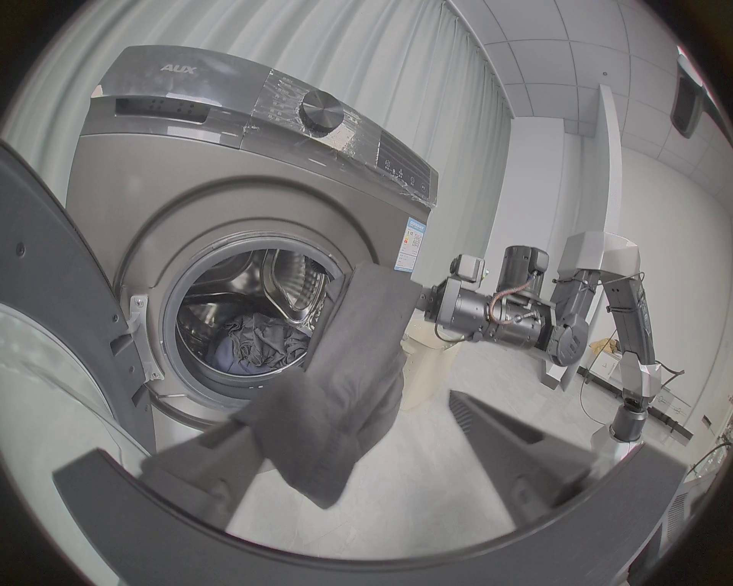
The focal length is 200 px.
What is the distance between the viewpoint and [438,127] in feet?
3.317

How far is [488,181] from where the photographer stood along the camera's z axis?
1673mm

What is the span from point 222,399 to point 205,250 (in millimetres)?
253

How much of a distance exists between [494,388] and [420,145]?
5.208 ft

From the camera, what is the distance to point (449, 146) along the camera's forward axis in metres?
1.136

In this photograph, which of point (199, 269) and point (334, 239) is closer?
point (199, 269)

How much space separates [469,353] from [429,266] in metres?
0.807

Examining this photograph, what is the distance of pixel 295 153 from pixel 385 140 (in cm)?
15.8

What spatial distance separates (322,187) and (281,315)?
0.457 m

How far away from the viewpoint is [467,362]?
1.346m

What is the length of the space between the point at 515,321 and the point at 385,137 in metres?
0.333

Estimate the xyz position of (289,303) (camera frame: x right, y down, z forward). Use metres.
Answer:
(-0.245, 0.035, 0.612)

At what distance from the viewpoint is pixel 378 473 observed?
48.4 centimetres

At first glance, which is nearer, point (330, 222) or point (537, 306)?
point (537, 306)

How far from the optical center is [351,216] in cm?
29.5

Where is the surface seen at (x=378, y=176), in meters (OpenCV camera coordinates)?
(0.021, -0.185, 0.287)

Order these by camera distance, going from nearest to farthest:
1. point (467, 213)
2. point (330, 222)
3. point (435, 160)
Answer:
point (330, 222)
point (435, 160)
point (467, 213)

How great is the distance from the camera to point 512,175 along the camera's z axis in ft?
6.146

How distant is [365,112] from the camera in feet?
2.327

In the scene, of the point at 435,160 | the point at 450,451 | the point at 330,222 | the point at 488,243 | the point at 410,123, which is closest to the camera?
the point at 330,222

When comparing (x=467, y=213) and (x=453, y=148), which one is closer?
(x=453, y=148)

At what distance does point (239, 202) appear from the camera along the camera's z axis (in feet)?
0.655

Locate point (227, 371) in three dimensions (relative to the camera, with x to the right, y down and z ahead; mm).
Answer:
(-344, 196, 413)
